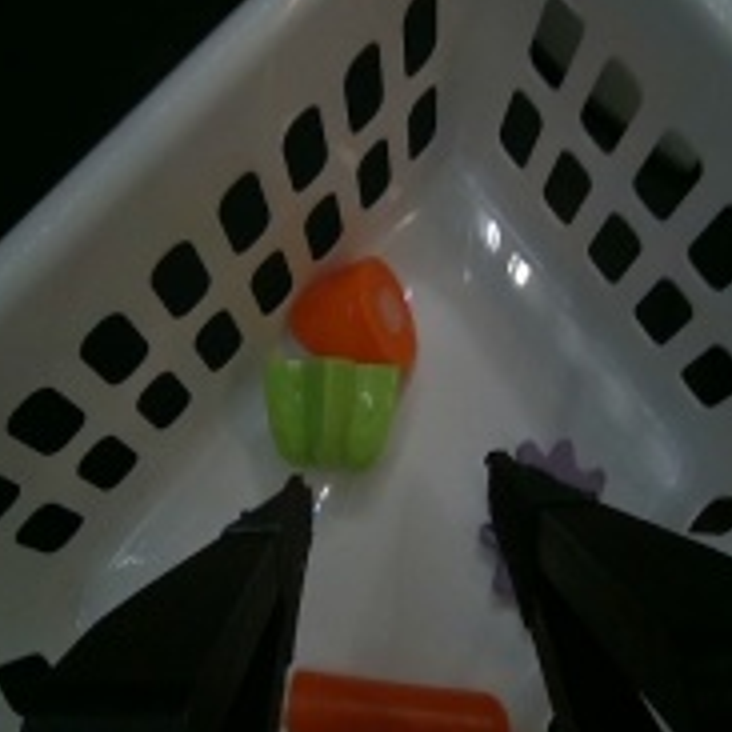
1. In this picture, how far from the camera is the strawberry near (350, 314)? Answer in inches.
9.3in
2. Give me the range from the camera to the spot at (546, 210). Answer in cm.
24.8cm
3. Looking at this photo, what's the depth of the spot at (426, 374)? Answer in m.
0.254m
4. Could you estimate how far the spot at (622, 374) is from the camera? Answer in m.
0.250m
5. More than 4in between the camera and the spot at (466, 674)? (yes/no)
yes
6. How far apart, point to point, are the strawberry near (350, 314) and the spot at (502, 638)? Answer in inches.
4.3in
